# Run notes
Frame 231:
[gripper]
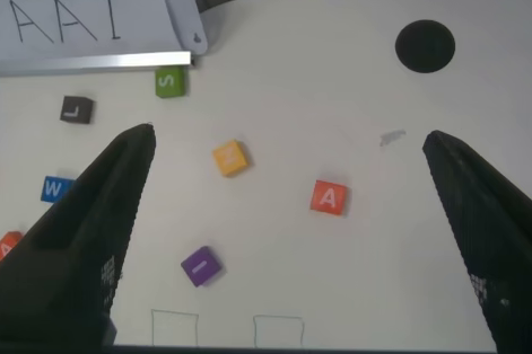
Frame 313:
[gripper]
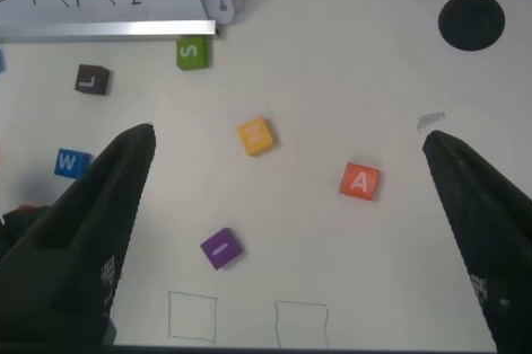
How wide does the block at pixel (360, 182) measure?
about 3.3 cm
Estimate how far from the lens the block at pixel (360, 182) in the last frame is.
about 33.9 cm
